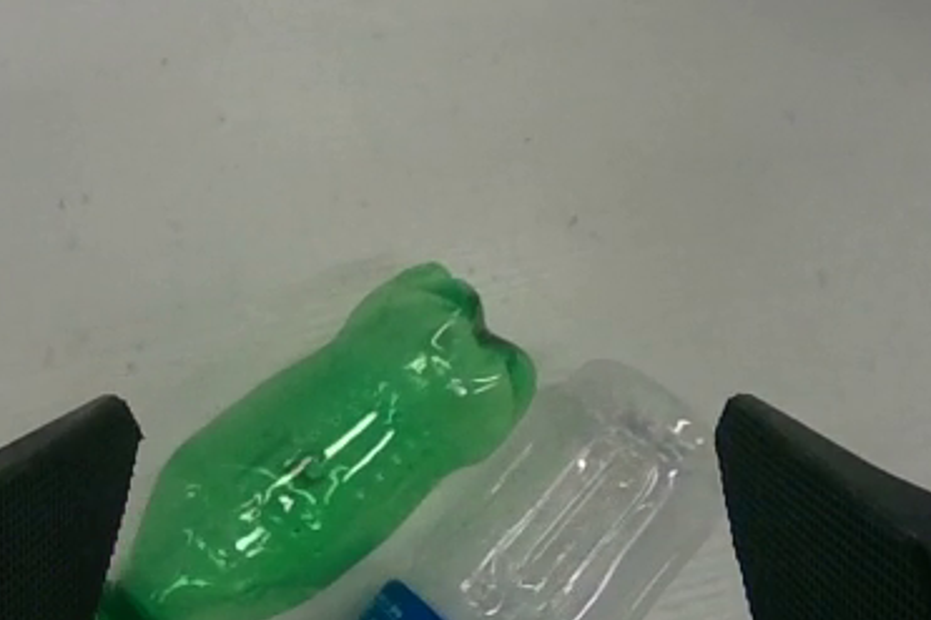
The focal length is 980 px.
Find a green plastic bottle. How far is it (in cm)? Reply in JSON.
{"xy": [314, 478], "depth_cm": 27.5}
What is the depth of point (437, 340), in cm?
28.1
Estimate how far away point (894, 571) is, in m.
0.093
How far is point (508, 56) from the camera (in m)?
0.363
